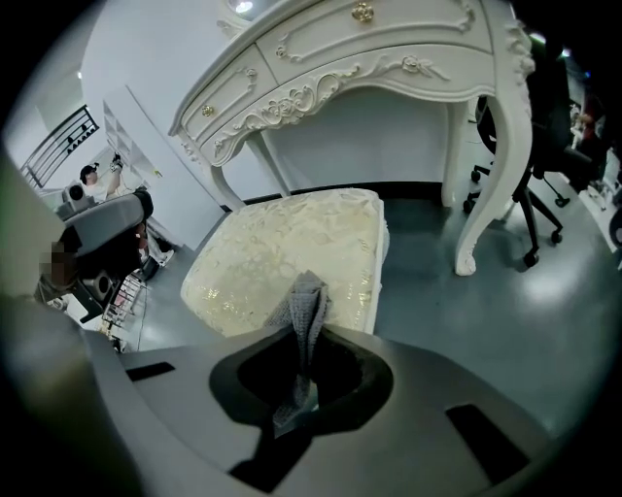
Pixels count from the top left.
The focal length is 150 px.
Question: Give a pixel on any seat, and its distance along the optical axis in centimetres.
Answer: (293, 248), 16.7 cm

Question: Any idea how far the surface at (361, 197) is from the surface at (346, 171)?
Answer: 67.0 cm

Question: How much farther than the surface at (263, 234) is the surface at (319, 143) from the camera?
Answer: 44.1 cm

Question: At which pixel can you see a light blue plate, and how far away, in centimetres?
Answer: no light blue plate in this image

